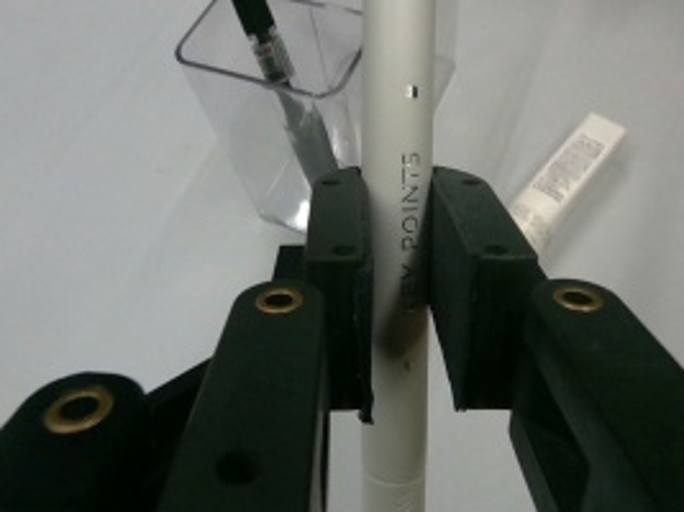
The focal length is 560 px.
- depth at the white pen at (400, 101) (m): 0.09
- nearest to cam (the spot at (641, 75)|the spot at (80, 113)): spot at (641, 75)
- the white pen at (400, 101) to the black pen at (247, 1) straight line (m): 0.12
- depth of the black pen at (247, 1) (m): 0.19
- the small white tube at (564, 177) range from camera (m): 0.23
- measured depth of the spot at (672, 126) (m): 0.26
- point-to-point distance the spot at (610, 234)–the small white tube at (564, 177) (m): 0.03
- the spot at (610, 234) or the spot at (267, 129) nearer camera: spot at (267, 129)
